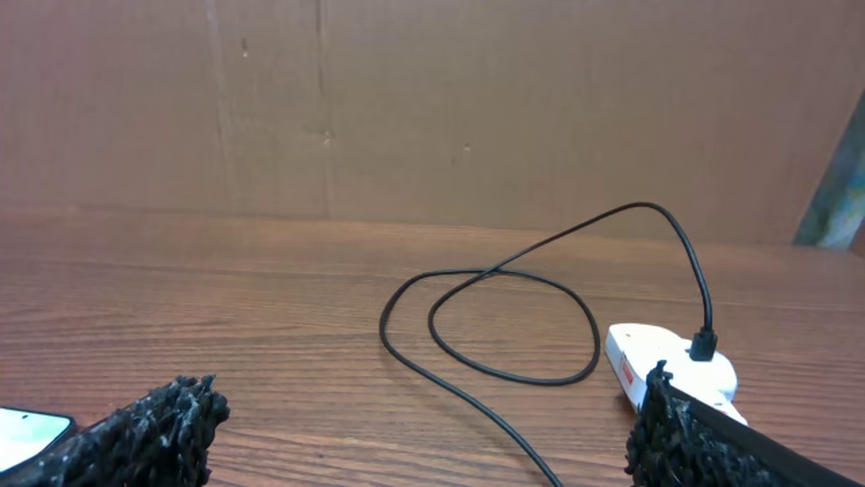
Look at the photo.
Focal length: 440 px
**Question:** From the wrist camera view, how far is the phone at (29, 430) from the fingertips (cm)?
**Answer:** Around 34.1 centimeters.

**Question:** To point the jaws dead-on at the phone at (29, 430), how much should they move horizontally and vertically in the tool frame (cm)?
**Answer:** 26.6 centimeters to the left and 16.4 centimeters down.

